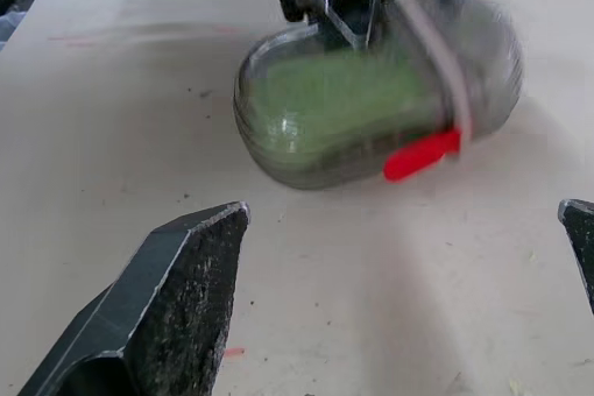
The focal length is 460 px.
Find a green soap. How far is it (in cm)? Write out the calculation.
Pixel: (316, 103)
Edge pixels: (250, 126), (421, 77)
Size in the image = √((421 - 250)² + (126 - 77)²) = 178 px
True size ≈ 6.8 cm
Distance from the camera = focal length × true size / size in the image = 460 × 6.8 / 178 = 17.6 cm
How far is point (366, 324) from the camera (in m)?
0.16
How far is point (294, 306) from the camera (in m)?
0.16
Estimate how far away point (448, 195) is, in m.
0.20
